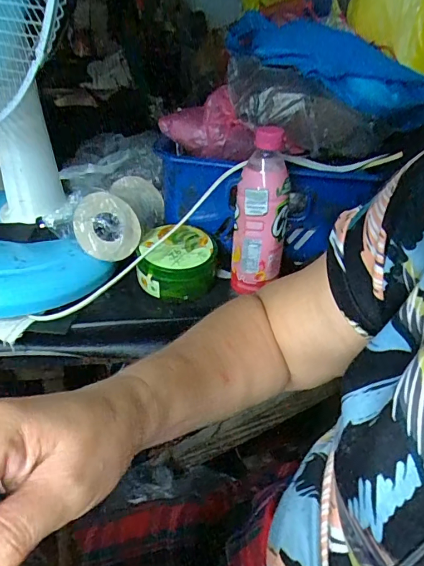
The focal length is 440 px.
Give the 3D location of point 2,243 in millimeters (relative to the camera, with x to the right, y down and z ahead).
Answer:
(-267, -50, 557)

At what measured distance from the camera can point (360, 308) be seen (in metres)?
0.274

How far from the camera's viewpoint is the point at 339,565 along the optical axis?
250mm

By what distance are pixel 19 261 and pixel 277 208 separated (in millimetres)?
313

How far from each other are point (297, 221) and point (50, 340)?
343 millimetres

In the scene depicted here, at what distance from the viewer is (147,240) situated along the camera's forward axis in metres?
0.564

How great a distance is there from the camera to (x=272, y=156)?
18.95 inches

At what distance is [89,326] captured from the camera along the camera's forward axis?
531 millimetres

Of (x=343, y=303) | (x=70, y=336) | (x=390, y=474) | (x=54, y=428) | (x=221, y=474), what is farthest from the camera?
(x=70, y=336)

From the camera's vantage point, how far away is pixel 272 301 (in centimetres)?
36.2

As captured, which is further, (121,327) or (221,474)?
(121,327)

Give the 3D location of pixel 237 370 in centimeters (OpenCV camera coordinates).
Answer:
(1.8, 6.2, 31.3)

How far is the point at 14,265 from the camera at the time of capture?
516 millimetres

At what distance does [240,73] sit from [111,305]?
0.347 meters

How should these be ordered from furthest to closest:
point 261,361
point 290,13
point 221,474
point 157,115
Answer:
point 157,115 → point 290,13 → point 221,474 → point 261,361

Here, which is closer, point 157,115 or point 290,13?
point 290,13

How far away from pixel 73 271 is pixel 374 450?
41.7 cm

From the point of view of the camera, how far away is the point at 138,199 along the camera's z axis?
603 mm

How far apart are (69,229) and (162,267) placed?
0.132m

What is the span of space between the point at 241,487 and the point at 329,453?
171 millimetres

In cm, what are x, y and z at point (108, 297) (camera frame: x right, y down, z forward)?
(-13.1, 1.8, 55.6)

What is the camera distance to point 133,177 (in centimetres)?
61.9

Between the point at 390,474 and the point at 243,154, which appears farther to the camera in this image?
the point at 243,154
